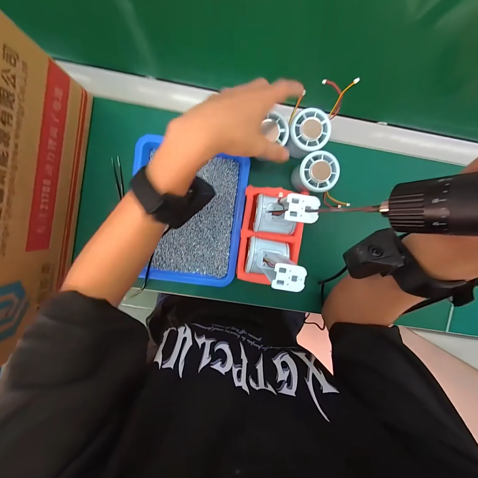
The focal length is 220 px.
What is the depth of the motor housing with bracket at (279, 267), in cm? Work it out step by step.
Opposite edges: (246, 259), (307, 272)
Physical size ≈ 7.7 cm
Apparent size = √((307 − 246)² + (272 − 259)²) = 62 px
Distance from the camera = focal length × physical size / apparent size = 220 × 7.7 / 62 = 27.3 cm
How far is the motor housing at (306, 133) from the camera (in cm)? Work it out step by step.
Opposite edges: (303, 109), (303, 157)
Physical size ≈ 7.2 cm
Apparent size = 157 − 109 = 48 px
Distance from the camera = focal length × physical size / apparent size = 220 × 7.2 / 48 = 33.0 cm
